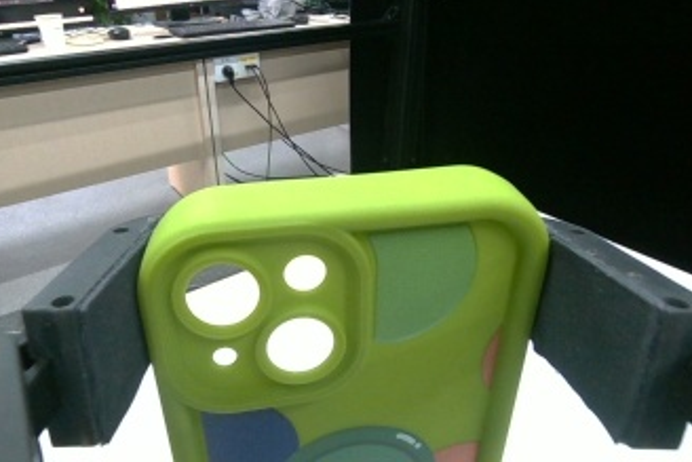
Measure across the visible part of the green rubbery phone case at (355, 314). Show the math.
Real span ≈ 7.6 cm
Edge pixels: (142, 314), (532, 314)
Span in the image = 532 − 142 = 390 px
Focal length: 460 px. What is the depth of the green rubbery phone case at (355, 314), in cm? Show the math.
Distance from the camera = focal length × real span ÷ span in the image = 460 × 7.6 ÷ 390 = 9.0 cm
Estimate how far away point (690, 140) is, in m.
0.897
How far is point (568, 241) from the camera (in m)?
0.086
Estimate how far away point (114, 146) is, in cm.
149.8
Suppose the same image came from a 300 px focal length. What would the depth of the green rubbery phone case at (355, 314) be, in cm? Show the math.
Distance from the camera = focal length × real span ÷ span in the image = 300 × 7.6 ÷ 390 = 5.8 cm
